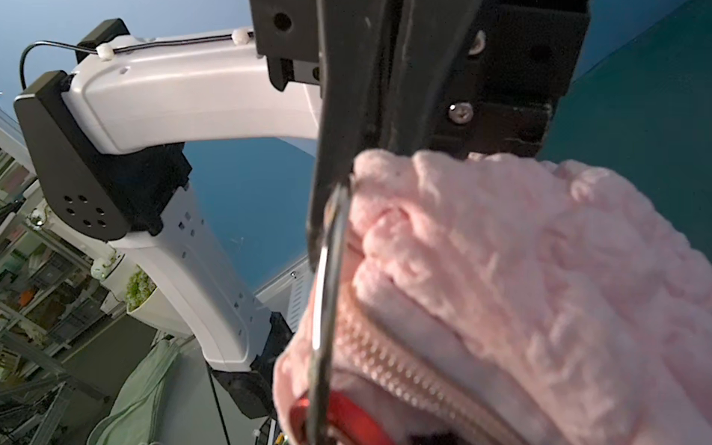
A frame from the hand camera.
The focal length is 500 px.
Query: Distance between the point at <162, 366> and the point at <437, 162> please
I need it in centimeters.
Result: 102.9 centimeters
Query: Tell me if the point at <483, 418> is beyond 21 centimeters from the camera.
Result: No
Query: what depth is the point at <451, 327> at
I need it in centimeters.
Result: 8.6 centimeters
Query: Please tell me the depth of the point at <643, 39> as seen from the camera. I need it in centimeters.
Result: 64.0 centimeters
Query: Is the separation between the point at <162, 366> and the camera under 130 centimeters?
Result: Yes
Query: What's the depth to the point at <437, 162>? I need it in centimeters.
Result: 9.4 centimeters
